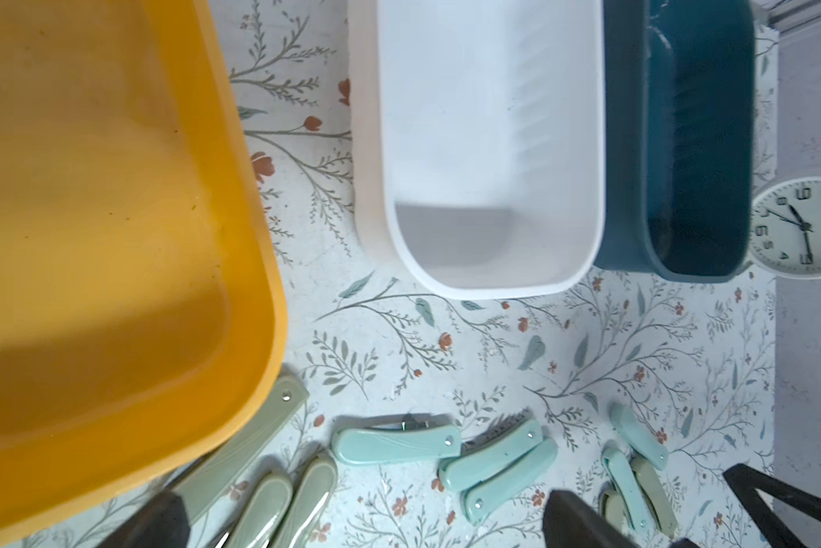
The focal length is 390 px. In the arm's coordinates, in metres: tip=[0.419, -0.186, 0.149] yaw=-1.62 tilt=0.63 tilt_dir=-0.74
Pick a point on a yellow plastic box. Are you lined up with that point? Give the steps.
Yellow plastic box: pixel (68, 309)
Going straight down, the gripper lands at: (272, 391)
Error right in the image ~ -0.093 m
Error up in the image ~ 0.045 m
Image right, in the arm's axes = (cos(yaw), sin(yaw)) = (cos(-1.62), sin(-1.62)) = (-0.049, -0.999)
Image up, in the arm's axes = (-sin(yaw), cos(yaw)) = (0.999, -0.049)
Move = error right * image right + error up * image up = -0.093 * (-0.049, -0.999) + 0.045 * (0.999, -0.049) = (0.050, 0.091) m
Target = tip + move = (0.419, -0.186) + (0.050, 0.091) = (0.469, -0.095) m
Length of the move = sqrt(0.050**2 + 0.091**2) = 0.104 m
Lined up (within 0.02 m)? 0.104 >= 0.02, so no
